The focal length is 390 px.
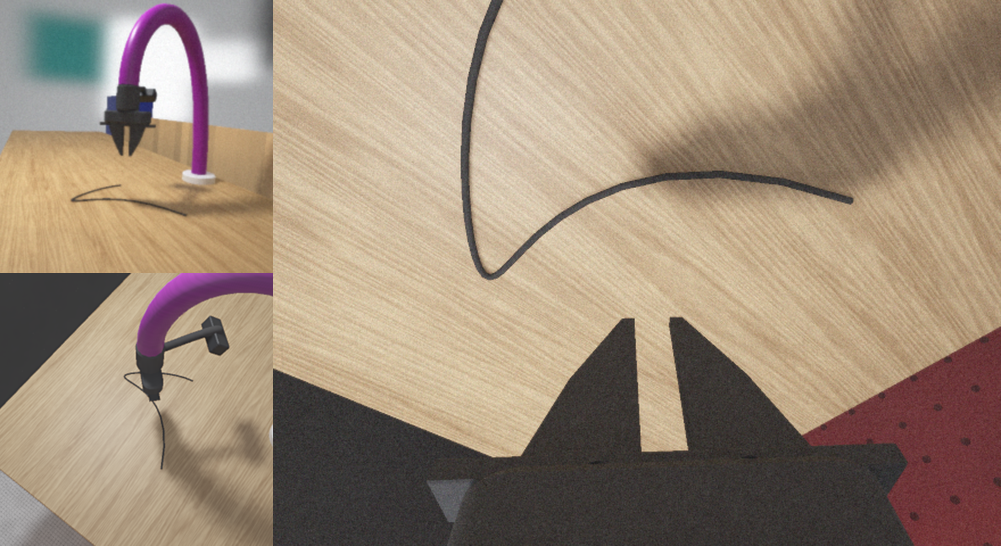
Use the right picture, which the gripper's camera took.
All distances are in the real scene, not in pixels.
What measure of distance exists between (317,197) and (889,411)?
668 millimetres

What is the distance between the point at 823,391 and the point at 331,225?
372mm

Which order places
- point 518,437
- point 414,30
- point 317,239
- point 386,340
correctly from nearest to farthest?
point 414,30 → point 317,239 → point 386,340 → point 518,437

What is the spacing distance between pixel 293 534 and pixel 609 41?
56.9cm

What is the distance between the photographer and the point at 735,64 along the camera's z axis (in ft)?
0.624

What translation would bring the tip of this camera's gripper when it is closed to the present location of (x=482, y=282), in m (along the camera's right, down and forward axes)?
(-0.104, -0.012, 0.103)

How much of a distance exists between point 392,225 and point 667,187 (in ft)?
0.522

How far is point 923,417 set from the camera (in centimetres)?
51.6

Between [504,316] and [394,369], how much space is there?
100 mm

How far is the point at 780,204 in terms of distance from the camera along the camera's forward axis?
0.233m

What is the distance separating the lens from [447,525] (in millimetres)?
523

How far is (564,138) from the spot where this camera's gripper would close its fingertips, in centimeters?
11.3

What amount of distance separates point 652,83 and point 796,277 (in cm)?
15.6

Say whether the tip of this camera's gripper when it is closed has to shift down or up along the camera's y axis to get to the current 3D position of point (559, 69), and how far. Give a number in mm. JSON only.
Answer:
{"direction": "up", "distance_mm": 115}

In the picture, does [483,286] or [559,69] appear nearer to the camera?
[559,69]

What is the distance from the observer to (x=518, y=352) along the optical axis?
0.945 feet

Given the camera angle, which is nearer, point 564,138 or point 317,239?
point 564,138

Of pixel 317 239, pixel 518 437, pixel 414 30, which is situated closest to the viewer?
pixel 414 30

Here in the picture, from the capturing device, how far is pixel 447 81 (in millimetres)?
187

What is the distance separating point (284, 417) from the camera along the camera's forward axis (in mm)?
473

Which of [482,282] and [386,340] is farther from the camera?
[386,340]

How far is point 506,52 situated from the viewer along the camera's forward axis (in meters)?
0.182

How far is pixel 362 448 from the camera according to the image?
1.672 feet

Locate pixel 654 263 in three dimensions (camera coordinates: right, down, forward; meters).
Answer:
(0.011, -0.005, 0.252)

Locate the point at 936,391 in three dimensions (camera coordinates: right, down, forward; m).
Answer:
(0.397, 0.158, 0.523)

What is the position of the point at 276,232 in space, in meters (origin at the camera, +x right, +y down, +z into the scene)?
(-0.206, -0.023, 0.225)
